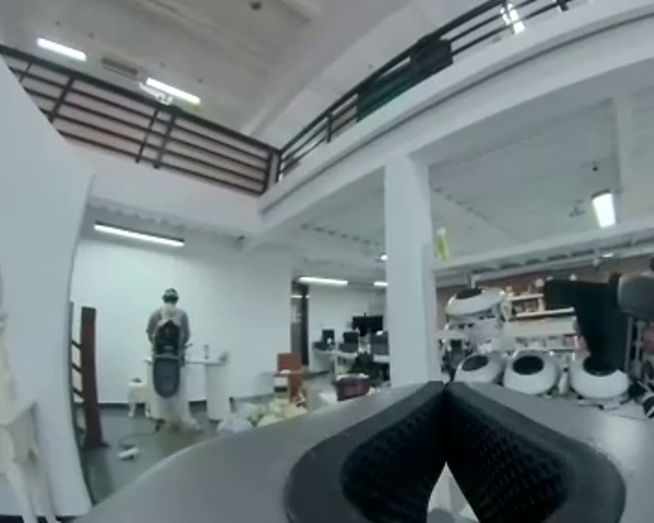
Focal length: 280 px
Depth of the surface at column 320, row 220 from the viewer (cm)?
The surface at column 320, row 220 sits about 440.5 cm away.

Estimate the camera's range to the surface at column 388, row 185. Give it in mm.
Roughly 2066 mm.

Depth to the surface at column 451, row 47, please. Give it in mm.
Estimated at 2098 mm.

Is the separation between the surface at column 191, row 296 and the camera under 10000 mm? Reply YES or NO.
YES

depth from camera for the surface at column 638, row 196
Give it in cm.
Estimated at 218.4 cm.

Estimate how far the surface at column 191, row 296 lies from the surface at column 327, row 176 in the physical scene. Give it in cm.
It's about 326.1 cm.

